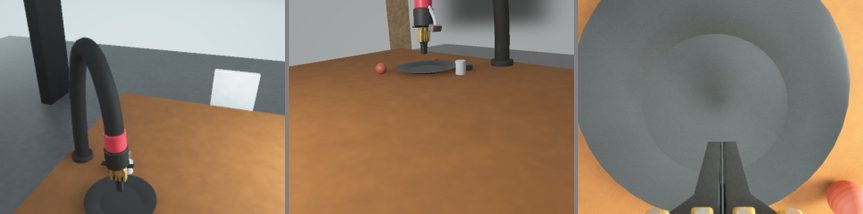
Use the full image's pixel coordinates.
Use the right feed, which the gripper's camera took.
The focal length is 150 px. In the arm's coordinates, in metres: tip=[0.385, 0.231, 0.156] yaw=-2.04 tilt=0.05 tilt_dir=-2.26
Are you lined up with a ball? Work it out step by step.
Ball: pixel (845, 197)
Going straight down, the gripper lands at: (718, 120)
Error right in the picture ≈ 0.128 m
Error up in the picture ≈ -0.081 m
Picture right, in the arm's axes = (cos(yaw), sin(yaw)) = (cos(-2.04), sin(-2.04)) = (-0.452, -0.892)
Picture up, in the arm's axes = (-sin(yaw), cos(yaw)) = (0.892, -0.452)
Move = error right · picture right + error up · picture up = 0.128 · (-0.452, -0.892) + (-0.081) · (0.892, -0.452) = (-0.130, -0.078) m
Target = tip + move = (0.385, 0.231) + (-0.130, -0.078) = (0.255, 0.153) m
Distance to move = √((-0.130)² + (-0.078)²) = 0.152 m
Lined up (within 0.02 m)? 0.152 ≥ 0.02, so no
